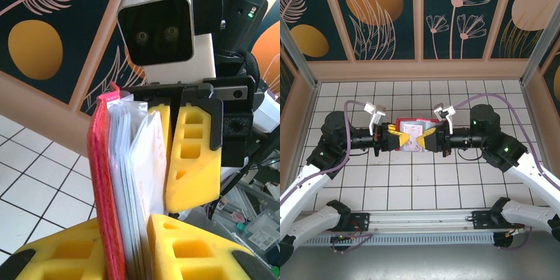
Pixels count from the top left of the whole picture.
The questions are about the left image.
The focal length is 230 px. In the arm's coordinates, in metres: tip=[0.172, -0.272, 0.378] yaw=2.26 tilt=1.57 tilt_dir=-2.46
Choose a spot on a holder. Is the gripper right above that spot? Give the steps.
Holder: at (103, 193)
Where the gripper would land: (132, 225)
Gap right in the picture ≈ -0.022 m
Gap up in the picture ≈ -0.020 m (as if seen from straight overhead; perspective puts the point's pixel above the landing spot)
Picture right, in the arm's axes = (cos(yaw), sin(yaw)) = (cos(2.26), sin(2.26)) = (-0.636, 0.772)
Picture up, in the arm's axes = (-sin(yaw), cos(yaw)) = (-0.772, -0.636)
Move = gap right · picture right + gap up · picture up = -0.022 · (-0.636, 0.772) + (-0.020) · (-0.772, -0.636) = (0.029, -0.004) m
Goal = tip + move = (0.172, -0.272) + (0.029, -0.004) = (0.201, -0.276) m
Length of the move = √(0.029² + (-0.004)²) = 0.029 m
Lined up (within 0.02 m)? 0.029 ≥ 0.02, so no
